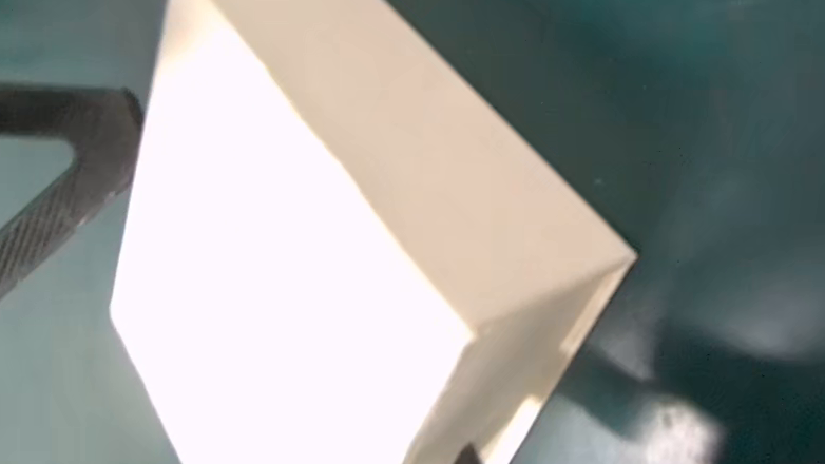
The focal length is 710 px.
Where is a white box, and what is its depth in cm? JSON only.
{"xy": [367, 273], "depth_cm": 9.3}
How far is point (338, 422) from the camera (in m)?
0.10
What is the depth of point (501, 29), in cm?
12.2
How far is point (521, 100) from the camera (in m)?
0.12
